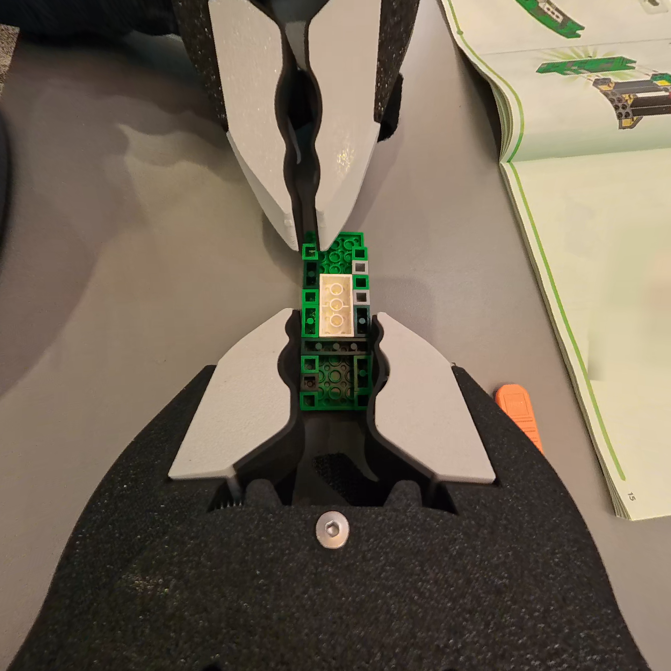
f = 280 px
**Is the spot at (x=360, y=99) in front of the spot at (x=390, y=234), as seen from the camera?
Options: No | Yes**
Yes

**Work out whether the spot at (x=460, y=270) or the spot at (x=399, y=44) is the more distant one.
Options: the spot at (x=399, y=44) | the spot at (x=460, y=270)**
the spot at (x=460, y=270)

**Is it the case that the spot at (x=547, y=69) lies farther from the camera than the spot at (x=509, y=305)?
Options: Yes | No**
Yes

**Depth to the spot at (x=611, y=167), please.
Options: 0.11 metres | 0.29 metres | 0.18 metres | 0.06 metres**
0.18 metres

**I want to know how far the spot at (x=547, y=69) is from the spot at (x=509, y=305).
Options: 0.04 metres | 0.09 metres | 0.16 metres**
0.16 metres

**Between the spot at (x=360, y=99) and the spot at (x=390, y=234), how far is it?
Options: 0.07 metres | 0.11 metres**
0.07 metres

